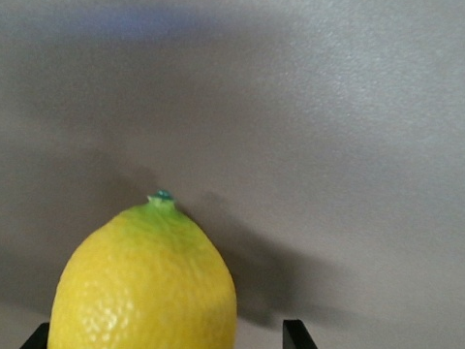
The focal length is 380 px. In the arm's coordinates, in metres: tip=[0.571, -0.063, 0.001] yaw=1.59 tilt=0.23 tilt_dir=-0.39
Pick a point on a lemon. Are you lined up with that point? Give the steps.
Lemon: pixel (142, 309)
Where the gripper would land: (173, 326)
Offset right in the image ≈ -0.001 m
Offset up in the image ≈ 0.041 m
Image right, in the arm's axes = (cos(yaw), sin(yaw)) = (cos(1.59), sin(1.59)) = (-0.019, 1.000)
Image up, in the arm's axes = (-sin(yaw), cos(yaw)) = (-1.000, -0.019)
Move = offset right · image right + offset up · image up = -0.001 · (-0.019, 1.000) + 0.041 · (-1.000, -0.019) = (-0.041, -0.002) m
Goal = tip + move = (0.571, -0.063) + (-0.041, -0.002) = (0.530, -0.065) m
Distance to move = √((-0.041)² + (-0.002)²) = 0.041 m
Lined up (within 0.02 m)? 0.041 ≥ 0.02, so no
